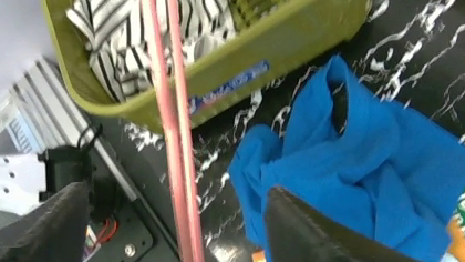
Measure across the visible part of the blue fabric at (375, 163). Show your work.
Physical span ~ 24.2 cm
Opposite edges: (241, 203), (457, 140)
Apparent span = sqrt((457 - 241)**2 + (203 - 140)**2) = 225 px
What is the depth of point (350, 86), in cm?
49.4
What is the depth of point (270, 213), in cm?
13.8
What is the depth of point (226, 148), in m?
0.577
